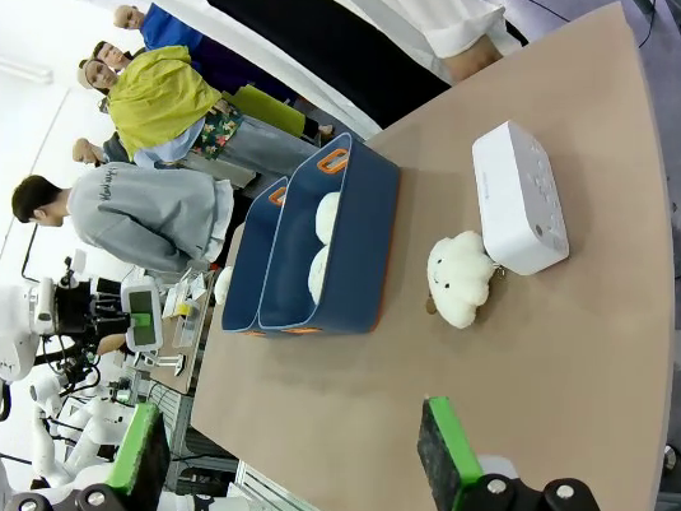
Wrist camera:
the surface at (298, 250) distance from the surface at (635, 483):
59.8 cm
the surface at (441, 343) distance from the surface at (582, 153):
25.0 cm
the surface at (471, 212) distance from the surface at (185, 286):
218.3 cm
z offset the surface at (441, 343) from the surface at (635, 483):
23.3 cm
the surface at (605, 306) distance to camera:
33.7 cm
range to the surface at (582, 153):
40.0 cm
camera depth of the surface at (185, 286):
244.2 cm
